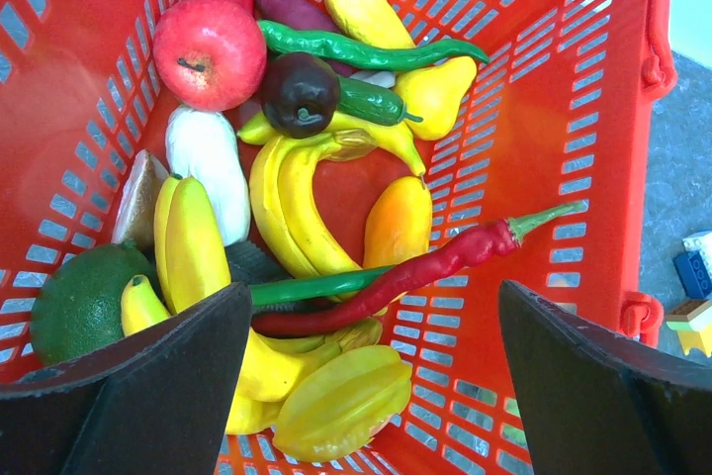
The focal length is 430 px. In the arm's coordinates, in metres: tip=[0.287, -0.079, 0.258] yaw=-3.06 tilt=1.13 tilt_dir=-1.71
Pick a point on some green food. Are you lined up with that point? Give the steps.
Green food: at (76, 312)
Going straight down, the gripper lands at: (270, 310)
Offset right in the image: about -0.115 m
Offset up in the image: about -0.004 m
Image right, in the arm's axes = (cos(yaw), sin(yaw)) = (cos(-3.06), sin(-3.06)) = (-0.997, -0.082)
Image up, in the arm's axes = (-sin(yaw), cos(yaw)) = (0.082, -0.997)
Move = offset right * image right + offset up * image up = -0.115 * (-0.997, -0.082) + (-0.004) * (0.082, -0.997) = (0.114, 0.013) m
Goal = tip + move = (0.287, -0.079) + (0.114, 0.013) = (0.401, -0.066) m
Length of the move = sqrt(0.114^2 + 0.013^2) = 0.115 m
Lined up (within 0.02 m)? 0.115 >= 0.02, so no
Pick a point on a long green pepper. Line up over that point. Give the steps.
Long green pepper: at (329, 45)
Going straight down, the gripper lands at: (270, 310)
Offset right in the image: about 0.038 m
Offset up in the image: about 0.225 m
Image right, in the arm's axes = (cos(yaw), sin(yaw)) = (cos(-3.06), sin(-3.06)) = (-0.997, -0.082)
Image up, in the arm's axes = (-sin(yaw), cos(yaw)) = (0.082, -0.997)
Move = offset right * image right + offset up * image up = 0.038 * (-0.997, -0.082) + 0.225 * (0.082, -0.997) = (-0.019, -0.227) m
Goal = tip + move = (0.287, -0.079) + (-0.019, -0.227) = (0.268, -0.306) m
Length of the move = sqrt((-0.019)^2 + (-0.227)^2) = 0.228 m
Lined up before moving (within 0.02 m)? 0.228 >= 0.02, so no
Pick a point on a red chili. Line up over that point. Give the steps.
Red chili: at (489, 239)
Going straight down, the gripper lands at: (270, 310)
Offset right in the image: about 0.119 m
Offset up in the image: about 0.041 m
Image right, in the arm's axes = (cos(yaw), sin(yaw)) = (cos(-3.06), sin(-3.06)) = (-0.997, -0.082)
Image up, in the arm's axes = (-sin(yaw), cos(yaw)) = (0.082, -0.997)
Move = offset right * image right + offset up * image up = 0.119 * (-0.997, -0.082) + 0.041 * (0.082, -0.997) = (-0.115, -0.051) m
Goal = tip + move = (0.287, -0.079) + (-0.115, -0.051) = (0.172, -0.130) m
Length of the move = sqrt((-0.115)^2 + (-0.051)^2) = 0.126 m
Lined up before moving (within 0.02 m)? 0.126 >= 0.02, so no
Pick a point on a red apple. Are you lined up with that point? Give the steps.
Red apple: at (210, 48)
Going straight down, the gripper lands at: (270, 310)
Offset right in the image: about -0.057 m
Offset up in the image: about 0.170 m
Image right, in the arm's axes = (cos(yaw), sin(yaw)) = (cos(-3.06), sin(-3.06)) = (-0.997, -0.082)
Image up, in the arm's axes = (-sin(yaw), cos(yaw)) = (0.082, -0.997)
Move = offset right * image right + offset up * image up = -0.057 * (-0.997, -0.082) + 0.170 * (0.082, -0.997) = (0.071, -0.165) m
Goal = tip + move = (0.287, -0.079) + (0.071, -0.165) = (0.358, -0.244) m
Length of the move = sqrt(0.071^2 + (-0.165)^2) = 0.180 m
Lined up (within 0.02 m)? 0.180 >= 0.02, so no
